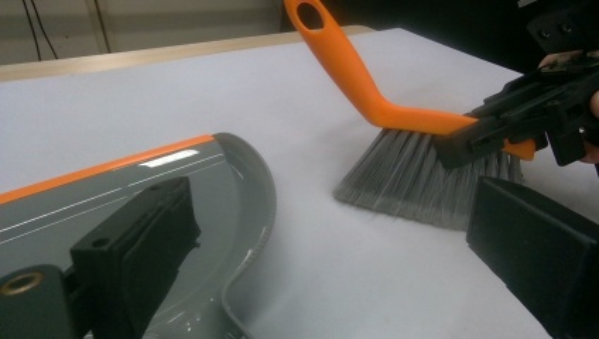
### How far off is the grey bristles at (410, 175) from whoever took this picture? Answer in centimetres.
Approximately 22.1 centimetres.

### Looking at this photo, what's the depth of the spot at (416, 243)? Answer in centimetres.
It's roughly 20.5 centimetres from the lens.

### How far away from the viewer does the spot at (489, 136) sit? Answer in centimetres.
The camera is 19.5 centimetres from the spot at (489, 136).

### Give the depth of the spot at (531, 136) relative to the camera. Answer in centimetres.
Looks like 19.0 centimetres.

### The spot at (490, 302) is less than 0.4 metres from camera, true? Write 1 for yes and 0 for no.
1

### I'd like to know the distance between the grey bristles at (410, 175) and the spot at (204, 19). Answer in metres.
About 1.480 metres apart.

